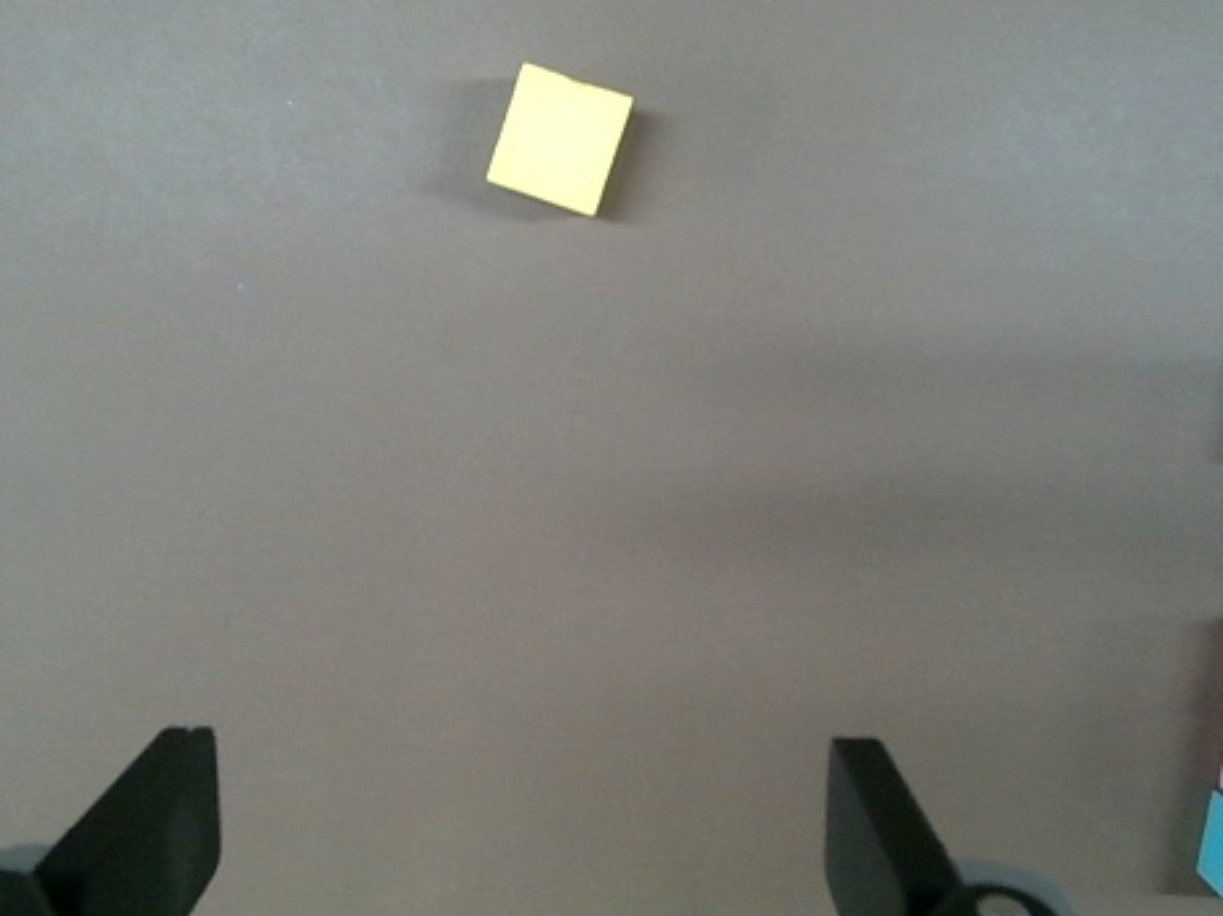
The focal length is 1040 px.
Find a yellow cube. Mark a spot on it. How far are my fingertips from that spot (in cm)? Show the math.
Where the fingertips would meet: at (524, 792), depth ≈ 16.4 cm
Yellow cube: at (566, 127), depth ≈ 53.0 cm
Forward = object depth - fingertip depth = 53.0 - 16.4 = 36.6 cm
Right of the fingertips ≈ -0.2 cm
Down from the fingertips ≈ -20.1 cm
Total distance = √(forward² + right² + down²) = √(36.6² + (-0.2)² + (-20.1)²) = 41.8 cm
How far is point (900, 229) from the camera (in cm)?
60.1
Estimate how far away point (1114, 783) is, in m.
0.665
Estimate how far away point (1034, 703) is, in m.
0.654
